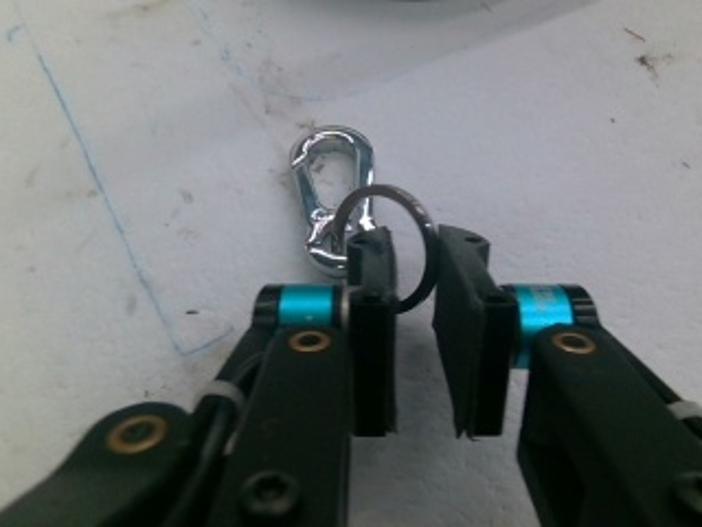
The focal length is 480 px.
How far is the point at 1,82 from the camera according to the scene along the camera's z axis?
162mm

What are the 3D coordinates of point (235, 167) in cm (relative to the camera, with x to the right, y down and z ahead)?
(-3.3, -2.8, 14.0)

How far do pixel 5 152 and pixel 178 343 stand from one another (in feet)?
0.288

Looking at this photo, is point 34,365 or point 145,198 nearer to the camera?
point 34,365

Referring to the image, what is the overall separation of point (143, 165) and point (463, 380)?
11.2cm

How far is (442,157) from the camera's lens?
5.47 inches

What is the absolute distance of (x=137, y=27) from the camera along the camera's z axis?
17.3cm

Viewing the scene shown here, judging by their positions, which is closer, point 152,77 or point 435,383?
point 435,383

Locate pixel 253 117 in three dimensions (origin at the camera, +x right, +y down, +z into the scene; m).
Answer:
(-0.030, -0.045, 0.150)

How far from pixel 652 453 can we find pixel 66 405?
0.114 meters

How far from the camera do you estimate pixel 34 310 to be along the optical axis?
0.398ft

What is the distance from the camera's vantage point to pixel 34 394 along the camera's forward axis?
0.365 feet

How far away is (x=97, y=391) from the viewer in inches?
4.36

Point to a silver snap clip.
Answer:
(332,192)

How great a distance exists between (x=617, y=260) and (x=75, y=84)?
17.5 centimetres

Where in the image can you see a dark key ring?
[433,247]

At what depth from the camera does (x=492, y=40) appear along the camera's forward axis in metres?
0.163

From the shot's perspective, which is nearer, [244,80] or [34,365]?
[34,365]

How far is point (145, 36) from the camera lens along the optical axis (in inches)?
6.72
